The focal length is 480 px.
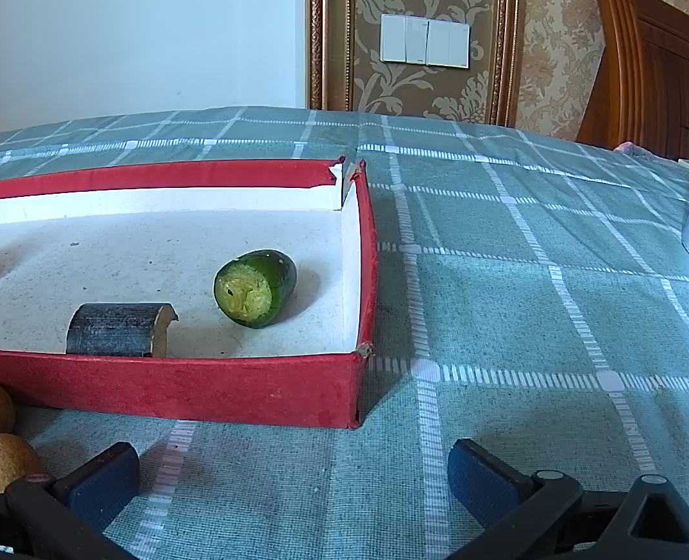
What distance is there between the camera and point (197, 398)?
5.99 inches

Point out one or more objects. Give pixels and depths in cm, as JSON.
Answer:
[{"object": "soft teal checked tablecloth", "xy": [525, 303], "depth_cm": 24.2}, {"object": "cut green cucumber stub", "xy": [256, 288], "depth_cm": 19.8}]

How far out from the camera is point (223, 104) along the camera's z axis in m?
0.85

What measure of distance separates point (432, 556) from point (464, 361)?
0.303 ft

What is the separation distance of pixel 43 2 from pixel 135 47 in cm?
21.4

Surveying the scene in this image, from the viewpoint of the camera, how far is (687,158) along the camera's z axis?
0.96 meters

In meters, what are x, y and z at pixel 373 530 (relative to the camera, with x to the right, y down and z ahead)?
(0.010, 0.074, 0.129)

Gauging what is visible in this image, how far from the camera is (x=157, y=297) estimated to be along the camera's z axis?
225 millimetres

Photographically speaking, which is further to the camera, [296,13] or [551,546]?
[296,13]

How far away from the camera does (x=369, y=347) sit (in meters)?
0.15

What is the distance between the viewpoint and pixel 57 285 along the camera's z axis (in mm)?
229

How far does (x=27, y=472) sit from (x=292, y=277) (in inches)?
5.42

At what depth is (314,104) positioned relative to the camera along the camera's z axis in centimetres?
79.6

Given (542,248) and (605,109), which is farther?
(605,109)

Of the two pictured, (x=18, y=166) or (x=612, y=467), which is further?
(x=18, y=166)

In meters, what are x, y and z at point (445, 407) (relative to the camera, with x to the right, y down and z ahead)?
(0.039, 0.047, 0.176)

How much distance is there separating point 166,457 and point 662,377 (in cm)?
22.5

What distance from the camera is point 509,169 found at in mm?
436
